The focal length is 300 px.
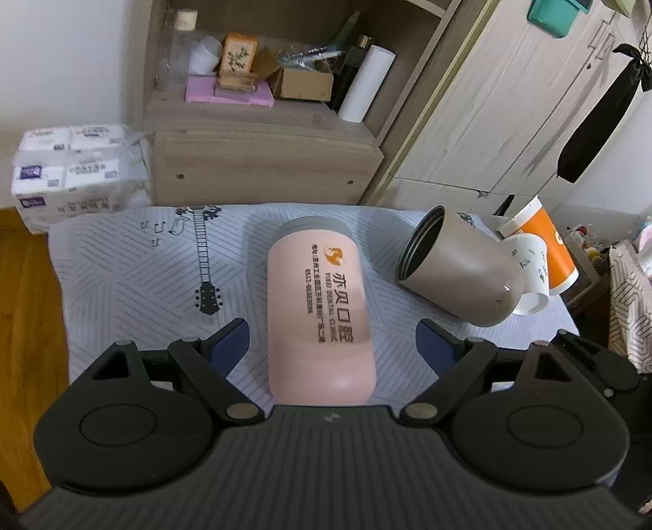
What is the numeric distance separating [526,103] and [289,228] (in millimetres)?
664

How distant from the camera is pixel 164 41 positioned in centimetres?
38.9

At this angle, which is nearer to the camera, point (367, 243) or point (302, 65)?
point (367, 243)

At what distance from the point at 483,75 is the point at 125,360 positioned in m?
0.626

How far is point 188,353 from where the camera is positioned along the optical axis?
8.4 centimetres

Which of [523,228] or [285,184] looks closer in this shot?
[523,228]

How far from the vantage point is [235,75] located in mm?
516

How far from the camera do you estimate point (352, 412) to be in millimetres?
60

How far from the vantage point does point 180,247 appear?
20.7cm

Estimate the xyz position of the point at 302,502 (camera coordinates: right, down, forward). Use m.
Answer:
(-0.004, 0.040, 0.036)

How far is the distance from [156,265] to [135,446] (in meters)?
0.173

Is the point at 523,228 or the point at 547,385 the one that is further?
the point at 523,228

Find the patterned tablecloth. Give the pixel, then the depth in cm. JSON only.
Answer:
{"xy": [135, 261], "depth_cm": 18.5}

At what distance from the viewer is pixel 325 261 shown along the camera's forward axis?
172 millimetres

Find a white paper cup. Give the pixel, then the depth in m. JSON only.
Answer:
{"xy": [530, 277], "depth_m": 0.283}

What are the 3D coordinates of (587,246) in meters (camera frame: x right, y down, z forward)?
(0.973, -0.018, 0.835)

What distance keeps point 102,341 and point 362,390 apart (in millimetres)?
160

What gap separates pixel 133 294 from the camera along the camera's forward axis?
6.75 inches

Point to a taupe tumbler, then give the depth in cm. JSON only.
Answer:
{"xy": [459, 271], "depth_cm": 21.8}

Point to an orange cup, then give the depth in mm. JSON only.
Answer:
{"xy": [550, 241], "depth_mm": 336}

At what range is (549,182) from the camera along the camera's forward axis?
35.70 inches
